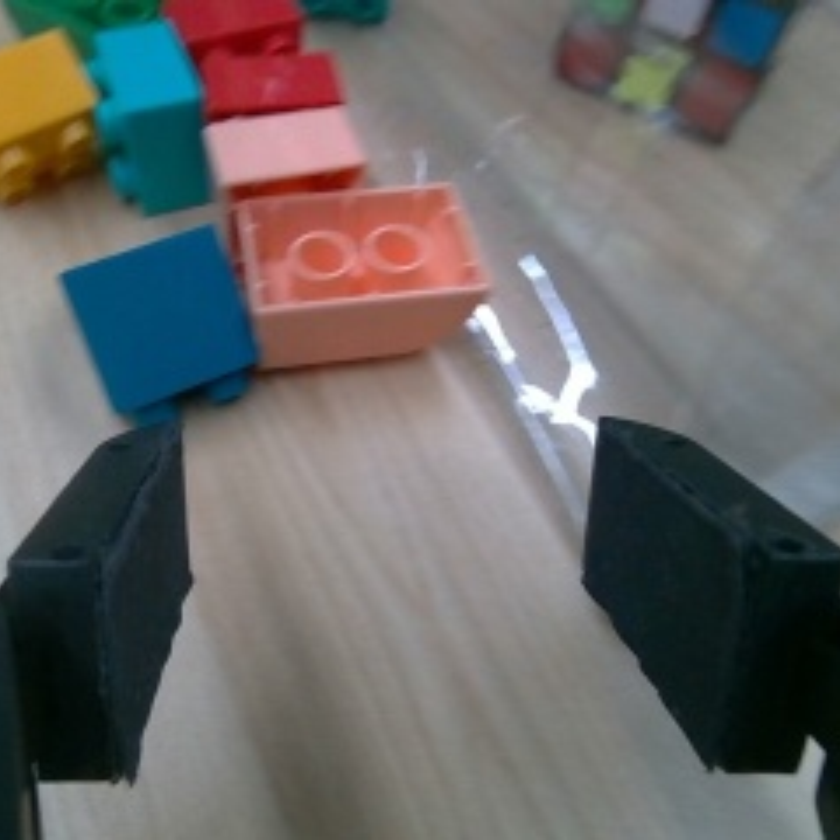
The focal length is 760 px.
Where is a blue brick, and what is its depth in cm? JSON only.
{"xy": [155, 316], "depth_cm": 14.8}
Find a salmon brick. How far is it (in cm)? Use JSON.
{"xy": [365, 271], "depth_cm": 16.0}
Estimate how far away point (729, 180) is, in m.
0.210
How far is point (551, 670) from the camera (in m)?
0.139
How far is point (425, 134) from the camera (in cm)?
21.5
